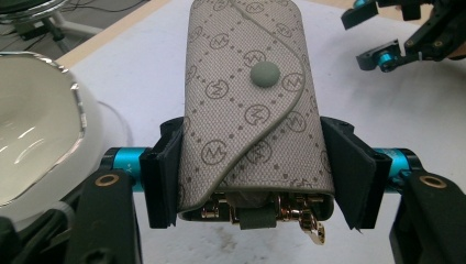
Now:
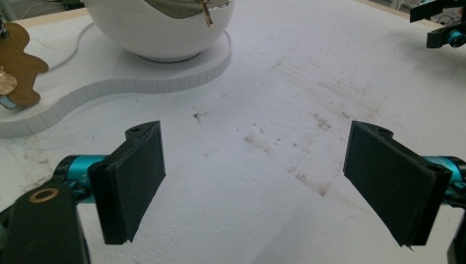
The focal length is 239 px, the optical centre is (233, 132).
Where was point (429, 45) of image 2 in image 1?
[362, 67]
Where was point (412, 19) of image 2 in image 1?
[347, 26]
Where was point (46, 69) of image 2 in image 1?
out of view
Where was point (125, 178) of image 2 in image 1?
on the gripper
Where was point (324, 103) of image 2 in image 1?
hidden
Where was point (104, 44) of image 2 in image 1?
out of view
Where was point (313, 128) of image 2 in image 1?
[214, 254]
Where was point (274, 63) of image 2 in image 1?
hidden
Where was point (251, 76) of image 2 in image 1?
hidden
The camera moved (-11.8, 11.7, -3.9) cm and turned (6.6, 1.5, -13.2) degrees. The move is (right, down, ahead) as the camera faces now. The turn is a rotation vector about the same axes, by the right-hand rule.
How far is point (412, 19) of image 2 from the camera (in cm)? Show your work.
Match in image 1: (347, 26)
Lens distortion: small
Without the rotation = (347, 26) rotated by (-6.6, -1.5, 13.2) degrees = (353, 85)
Disparity in y = 85 - 19 = 66 px
Pixels from centre = 85 - 132 = -47 px
Depth = (focal length * move down - pixels from centre * move ahead) / disparity = (239 * 11.7 - (-47) * (-3.9)) / 66 = (2796.3 - 183.3) / 66 = 2613 / 66 = 39.6 cm
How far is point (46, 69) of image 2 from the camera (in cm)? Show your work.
Match in image 1: out of view, so can't triangulate
Depth by eye ≈ 18.0 cm
